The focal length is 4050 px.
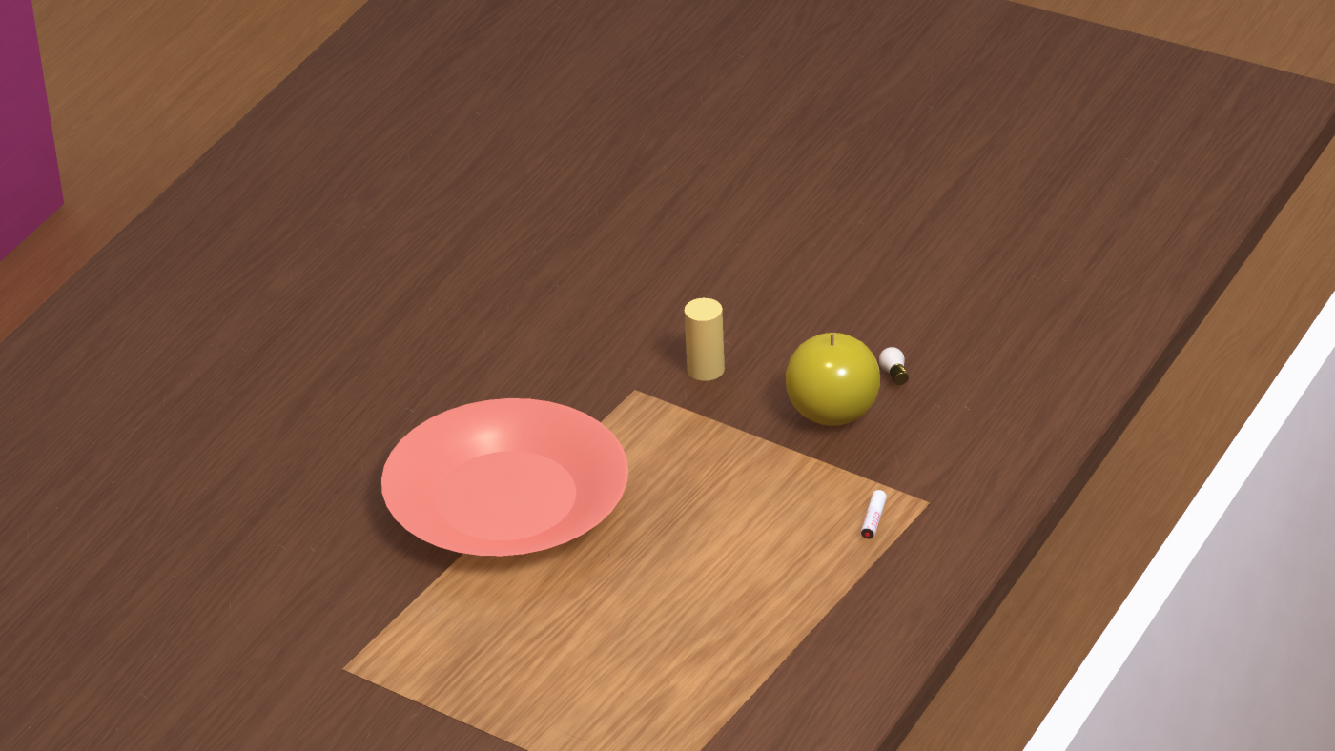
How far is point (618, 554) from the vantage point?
2912mm

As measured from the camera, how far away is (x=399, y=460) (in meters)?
2.974

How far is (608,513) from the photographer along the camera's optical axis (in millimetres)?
2913

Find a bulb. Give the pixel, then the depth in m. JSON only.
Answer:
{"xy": [893, 364], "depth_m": 3.050}

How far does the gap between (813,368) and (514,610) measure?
0.298 m

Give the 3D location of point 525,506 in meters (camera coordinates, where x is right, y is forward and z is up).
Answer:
(-0.103, 2.952, -0.096)

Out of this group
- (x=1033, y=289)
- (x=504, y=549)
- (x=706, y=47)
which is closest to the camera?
(x=504, y=549)

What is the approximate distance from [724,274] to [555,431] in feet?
0.800

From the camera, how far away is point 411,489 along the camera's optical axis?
9.709ft

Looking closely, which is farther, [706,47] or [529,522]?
[706,47]

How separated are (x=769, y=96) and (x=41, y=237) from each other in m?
1.609

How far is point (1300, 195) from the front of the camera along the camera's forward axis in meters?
4.717

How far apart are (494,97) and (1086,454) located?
0.668 meters

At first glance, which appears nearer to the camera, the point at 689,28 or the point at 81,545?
the point at 81,545

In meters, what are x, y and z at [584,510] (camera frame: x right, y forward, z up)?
(-0.060, 2.937, -0.098)

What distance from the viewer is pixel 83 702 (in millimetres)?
2811

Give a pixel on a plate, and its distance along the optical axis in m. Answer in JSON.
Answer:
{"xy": [504, 476], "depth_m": 2.980}

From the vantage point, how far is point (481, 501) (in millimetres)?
2958

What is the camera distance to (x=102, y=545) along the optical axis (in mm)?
2943
